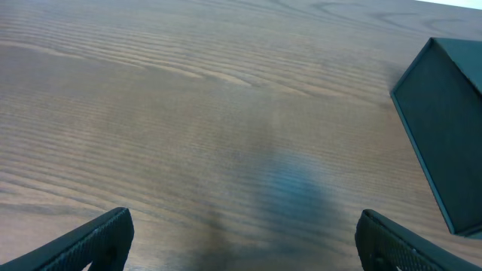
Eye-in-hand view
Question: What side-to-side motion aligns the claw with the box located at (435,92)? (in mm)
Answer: 195 mm to the right.

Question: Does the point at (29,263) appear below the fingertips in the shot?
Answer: Yes.

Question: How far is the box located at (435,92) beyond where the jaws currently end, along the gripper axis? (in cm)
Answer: Looks like 16.8 cm.

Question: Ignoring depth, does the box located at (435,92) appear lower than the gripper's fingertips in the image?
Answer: No.

